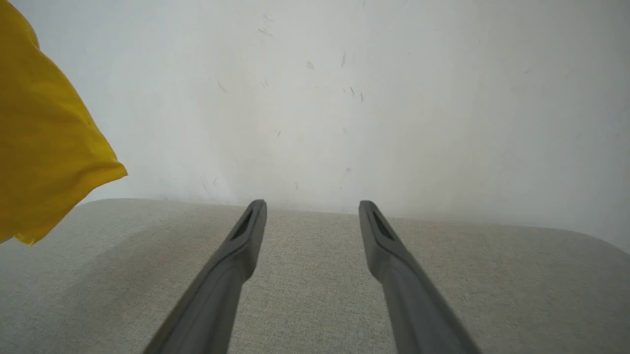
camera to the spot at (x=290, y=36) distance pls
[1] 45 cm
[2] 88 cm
[1]
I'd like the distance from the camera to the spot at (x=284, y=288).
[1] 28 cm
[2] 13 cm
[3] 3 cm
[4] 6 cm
[1]
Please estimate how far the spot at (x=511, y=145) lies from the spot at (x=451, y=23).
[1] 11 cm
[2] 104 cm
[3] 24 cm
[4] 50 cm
[3]
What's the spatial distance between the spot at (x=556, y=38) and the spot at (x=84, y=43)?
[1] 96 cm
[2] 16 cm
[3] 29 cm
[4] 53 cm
[1]
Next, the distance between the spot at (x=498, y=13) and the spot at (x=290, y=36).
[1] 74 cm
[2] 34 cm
[2]
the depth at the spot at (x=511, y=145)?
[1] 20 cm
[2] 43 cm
[2]
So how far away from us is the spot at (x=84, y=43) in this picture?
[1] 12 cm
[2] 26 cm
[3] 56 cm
[3]
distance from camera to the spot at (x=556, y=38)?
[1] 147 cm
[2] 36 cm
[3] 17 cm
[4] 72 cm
[2]
